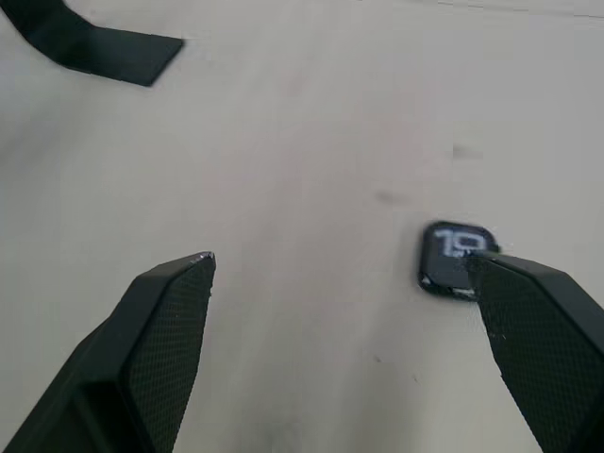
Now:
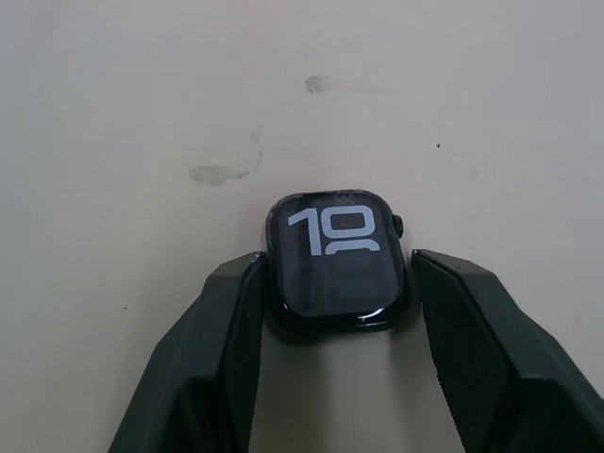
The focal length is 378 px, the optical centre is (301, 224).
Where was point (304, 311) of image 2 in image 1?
[438, 288]
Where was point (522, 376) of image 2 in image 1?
on the gripper
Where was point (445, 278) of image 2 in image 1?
on the gripper
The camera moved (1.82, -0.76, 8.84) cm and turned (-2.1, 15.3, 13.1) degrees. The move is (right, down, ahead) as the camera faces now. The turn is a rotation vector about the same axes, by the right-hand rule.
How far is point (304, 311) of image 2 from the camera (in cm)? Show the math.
In image 1: (438, 288)
Lens distortion: small
Corrected for the turn = (438, 288) rotated by (2.1, -15.3, -13.1) degrees = (341, 251)
Shift in y = 251 - 311 = -60 px
Pixels from centre = 251 - 224 = 27 px
Depth = (focal length × move down - pixels from centre × move ahead) / shift = (378 × (-0.76) - 27 × 8.84) / (-60) = (-287.28 - 238.68) / (-60) = -525.96 / (-60) = 8.8 cm
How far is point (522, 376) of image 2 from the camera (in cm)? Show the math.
In image 1: it moves with the camera, so can't triangulate
Estimated depth ≈ 5.7 cm
